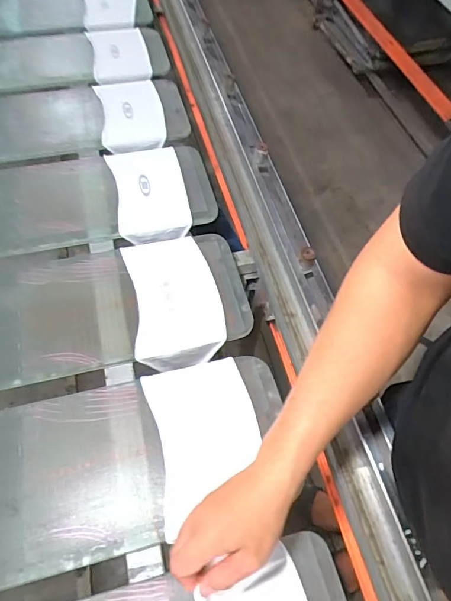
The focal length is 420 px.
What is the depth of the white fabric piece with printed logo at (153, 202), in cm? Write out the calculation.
Endpoints: (140, 151), (158, 241)
Actual span ~ 16.7 cm
Apparent span = sqrt((158 - 140)**2 + (241 - 151)**2) = 92 px
Distance from the camera = focal length * actual span / apparent span = 420 * 16.7 / 92 = 76.2 cm
